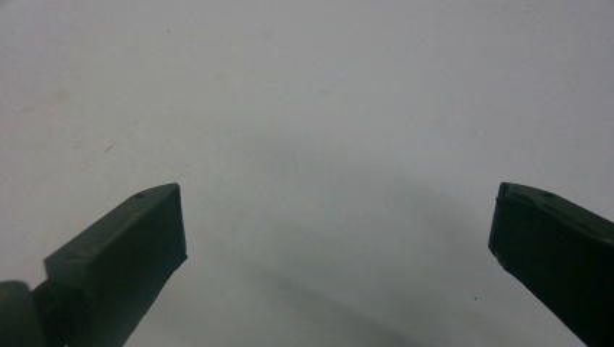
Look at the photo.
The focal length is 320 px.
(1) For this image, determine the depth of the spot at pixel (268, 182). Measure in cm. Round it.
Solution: 15 cm
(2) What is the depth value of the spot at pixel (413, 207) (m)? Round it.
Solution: 0.14 m
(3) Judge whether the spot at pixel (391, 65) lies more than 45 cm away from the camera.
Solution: no
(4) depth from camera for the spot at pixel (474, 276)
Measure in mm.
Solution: 125 mm
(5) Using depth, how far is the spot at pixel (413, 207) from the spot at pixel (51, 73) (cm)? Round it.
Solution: 22 cm
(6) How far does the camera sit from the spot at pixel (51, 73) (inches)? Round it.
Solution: 7 in
